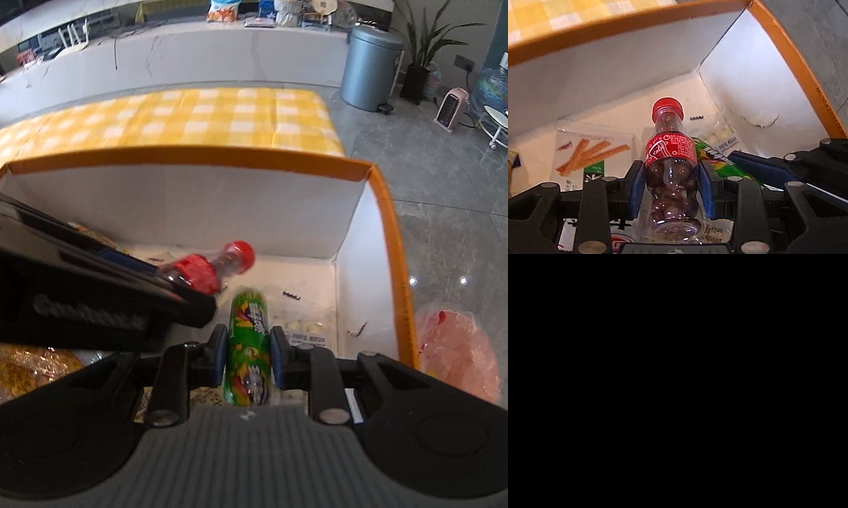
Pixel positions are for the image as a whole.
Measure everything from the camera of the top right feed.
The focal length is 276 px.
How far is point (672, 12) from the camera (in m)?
0.16
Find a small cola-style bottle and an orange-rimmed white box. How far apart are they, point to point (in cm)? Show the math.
Small cola-style bottle: pixel (671, 173), depth: about 12.9 cm
Orange-rimmed white box: pixel (599, 29), depth: about 13.5 cm
Offset across the image: about 8.1 cm
Depth offset = 13.5 - 12.9 = 0.6 cm
Straight-line distance = sqrt(offset across the image^2 + depth offset^2) = sqrt(8.1^2 + 0.6^2) = 8.1 cm
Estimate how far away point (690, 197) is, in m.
0.12
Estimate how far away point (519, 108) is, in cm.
15.7
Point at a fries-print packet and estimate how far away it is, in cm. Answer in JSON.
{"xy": [591, 151], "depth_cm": 21.1}
